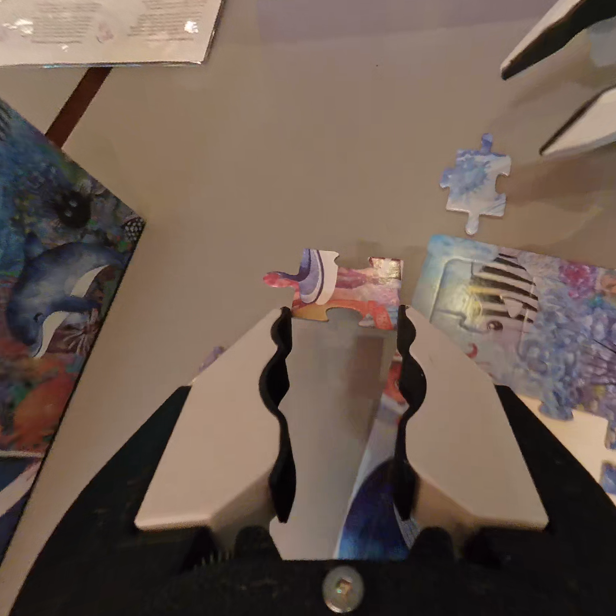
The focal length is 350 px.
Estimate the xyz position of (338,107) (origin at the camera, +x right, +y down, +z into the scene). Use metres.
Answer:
(0.025, -0.137, 0.264)

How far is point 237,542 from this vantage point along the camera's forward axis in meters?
0.057

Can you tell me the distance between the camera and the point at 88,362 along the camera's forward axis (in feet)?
0.716

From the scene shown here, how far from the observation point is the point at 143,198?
0.263 m

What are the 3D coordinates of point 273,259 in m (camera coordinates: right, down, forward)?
(-0.018, -0.027, 0.223)

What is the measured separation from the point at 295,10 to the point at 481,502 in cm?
37.4

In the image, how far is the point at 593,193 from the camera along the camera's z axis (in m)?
0.198

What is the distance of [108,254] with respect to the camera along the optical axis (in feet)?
0.752

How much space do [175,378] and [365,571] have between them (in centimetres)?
17.6

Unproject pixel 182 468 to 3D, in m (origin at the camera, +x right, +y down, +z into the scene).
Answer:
(-0.025, 0.034, 0.071)

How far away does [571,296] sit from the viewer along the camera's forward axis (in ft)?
0.574

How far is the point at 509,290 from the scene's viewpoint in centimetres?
18.4

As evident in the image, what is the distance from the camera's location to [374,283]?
0.154 metres

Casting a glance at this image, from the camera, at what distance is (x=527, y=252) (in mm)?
191
